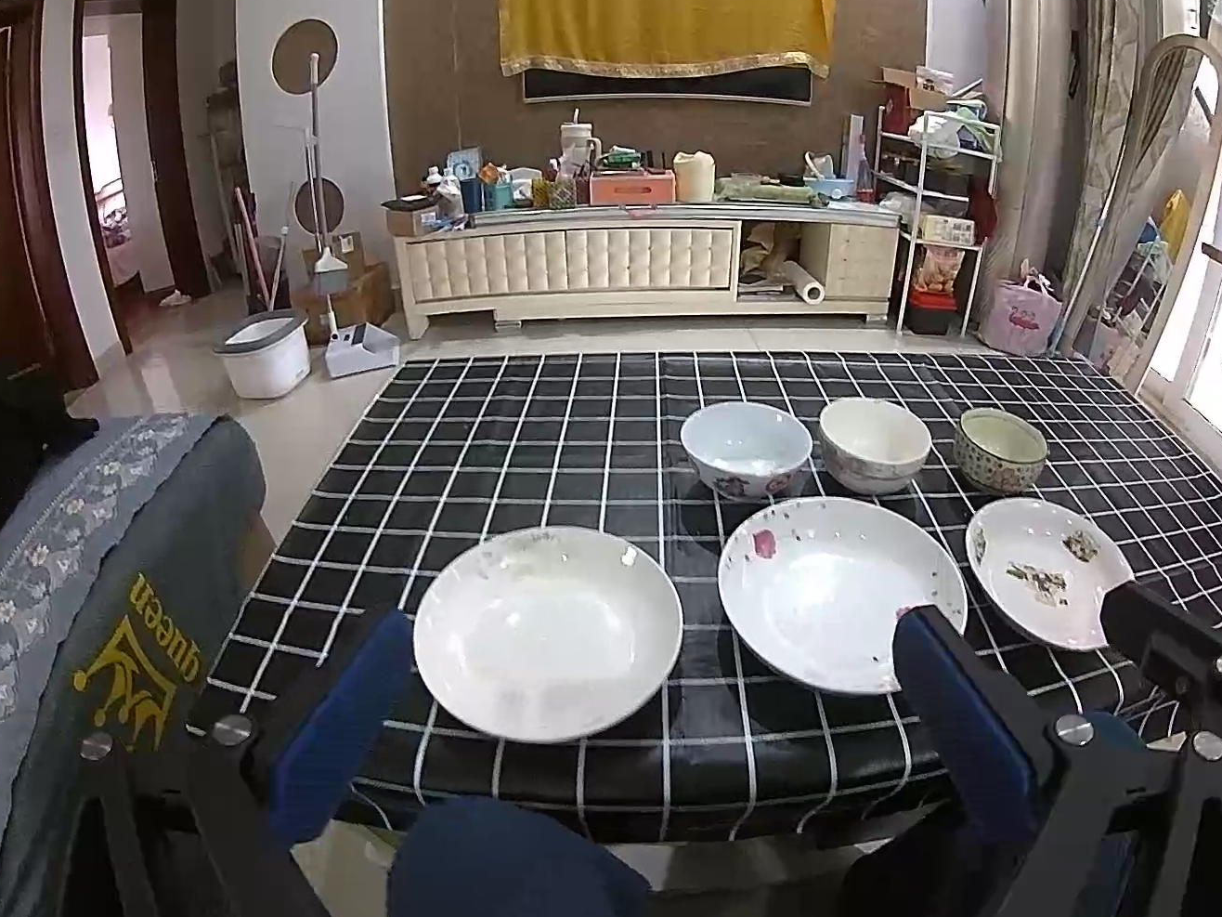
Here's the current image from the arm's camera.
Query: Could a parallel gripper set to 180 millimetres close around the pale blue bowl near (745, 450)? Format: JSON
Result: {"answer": true}
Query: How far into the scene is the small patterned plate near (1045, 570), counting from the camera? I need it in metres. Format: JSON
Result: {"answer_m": 0.386}
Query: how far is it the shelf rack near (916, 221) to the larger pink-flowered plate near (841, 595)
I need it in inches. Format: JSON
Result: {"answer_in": 65.7}
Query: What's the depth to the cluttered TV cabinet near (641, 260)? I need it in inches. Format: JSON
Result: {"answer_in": 67.7}
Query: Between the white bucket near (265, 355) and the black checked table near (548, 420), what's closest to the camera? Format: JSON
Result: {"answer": "black checked table"}
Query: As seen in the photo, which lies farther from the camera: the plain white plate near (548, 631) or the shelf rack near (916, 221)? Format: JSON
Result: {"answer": "shelf rack"}
